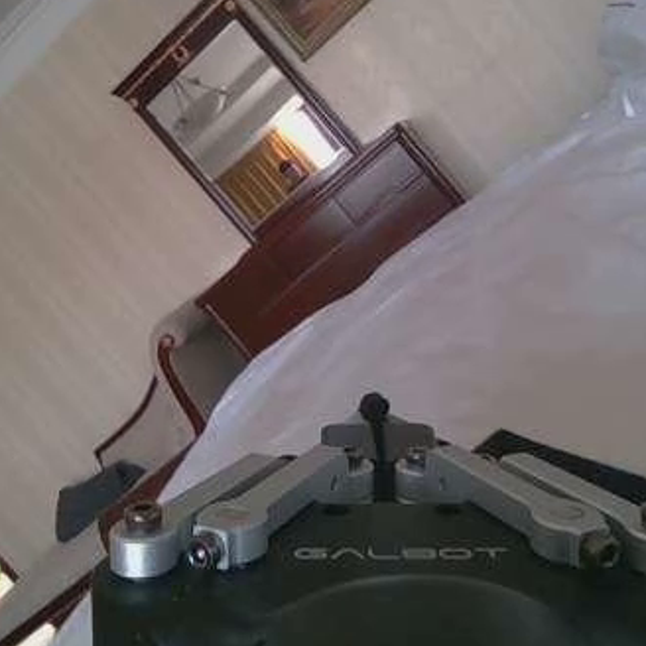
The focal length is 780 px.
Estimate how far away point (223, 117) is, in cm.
359.8
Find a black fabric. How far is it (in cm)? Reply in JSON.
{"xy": [79, 501], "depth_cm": 375.1}
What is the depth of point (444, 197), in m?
3.095
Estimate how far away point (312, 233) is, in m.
3.218
